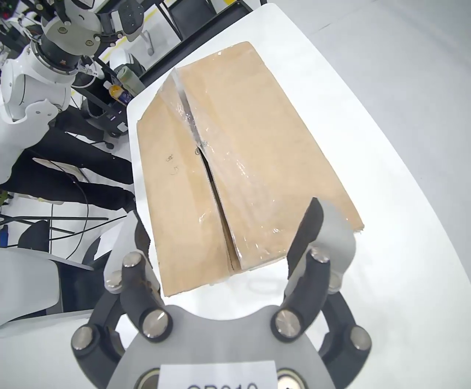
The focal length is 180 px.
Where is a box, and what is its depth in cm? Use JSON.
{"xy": [234, 168], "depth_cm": 19.9}
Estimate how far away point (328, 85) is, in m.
0.355
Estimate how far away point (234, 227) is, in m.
0.180
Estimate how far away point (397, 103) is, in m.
0.831
